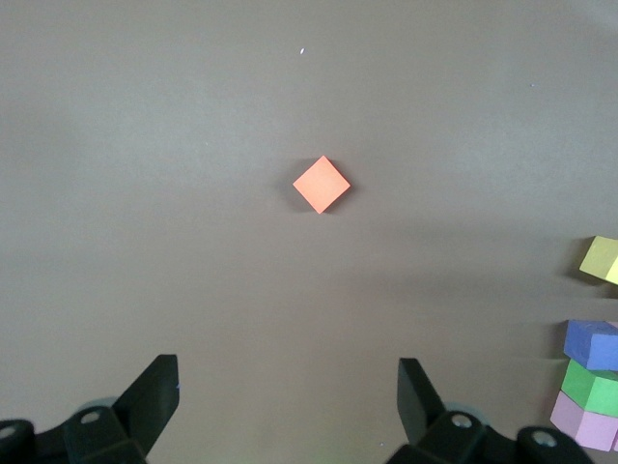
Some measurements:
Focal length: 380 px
Is the horizontal gap from the pink block near [593, 430] to the left edge bigger than half the image width?

Yes

Would rotating the camera to the right push the pink block near [593, 430] further from the centre of view?

No

Would sliding the yellow block near [600, 263] rightward in the image start closing the horizontal gap to the orange block near [321, 184]?

No

Stitching this image onto the right end of a panorama, would the yellow block near [600, 263] sit nearer the stitch line than the far edge?

No

